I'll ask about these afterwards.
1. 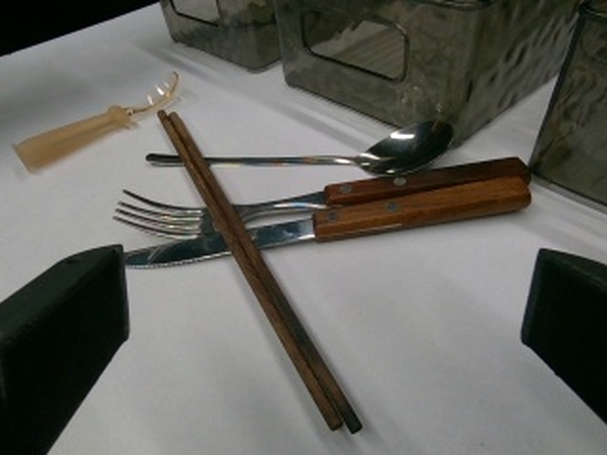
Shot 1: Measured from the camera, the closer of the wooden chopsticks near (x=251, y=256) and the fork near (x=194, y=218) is the wooden chopsticks.
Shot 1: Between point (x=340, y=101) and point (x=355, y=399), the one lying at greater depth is point (x=340, y=101).
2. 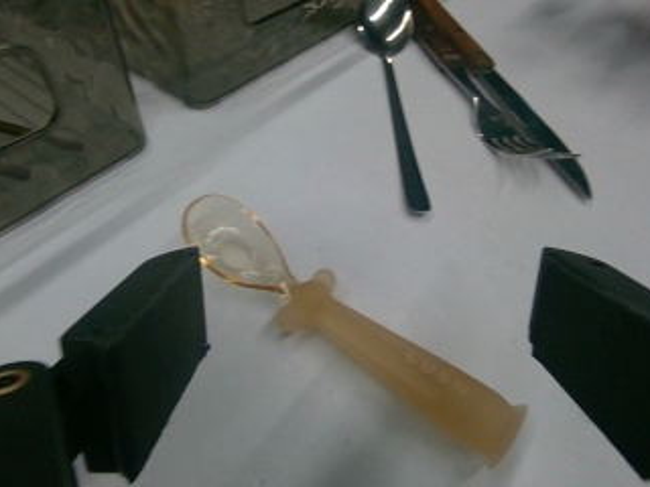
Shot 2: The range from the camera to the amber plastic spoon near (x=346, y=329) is 14 centimetres.
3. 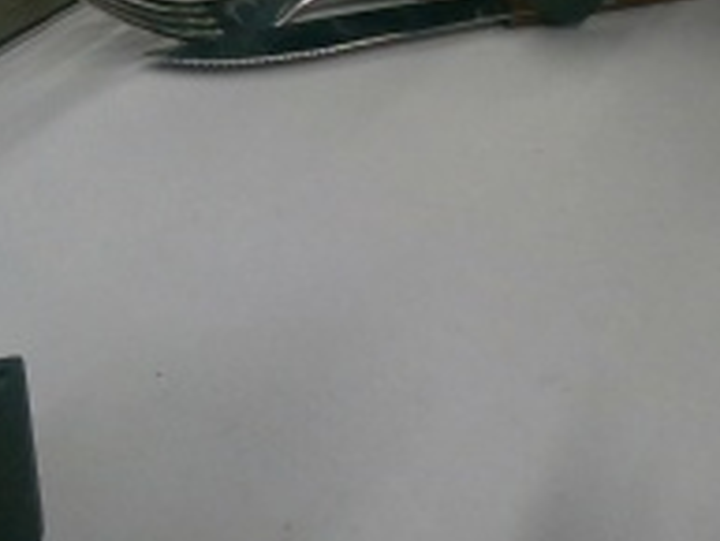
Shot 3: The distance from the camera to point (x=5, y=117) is 20 centimetres.
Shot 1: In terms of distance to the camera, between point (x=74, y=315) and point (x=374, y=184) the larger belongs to point (x=374, y=184).
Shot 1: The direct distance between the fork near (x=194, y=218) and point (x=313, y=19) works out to 14 centimetres.
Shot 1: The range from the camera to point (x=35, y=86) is 38 centimetres.
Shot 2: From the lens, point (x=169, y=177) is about 19 centimetres away.
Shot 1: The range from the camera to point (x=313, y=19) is 25 centimetres.
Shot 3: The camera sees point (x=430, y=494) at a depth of 14 centimetres.
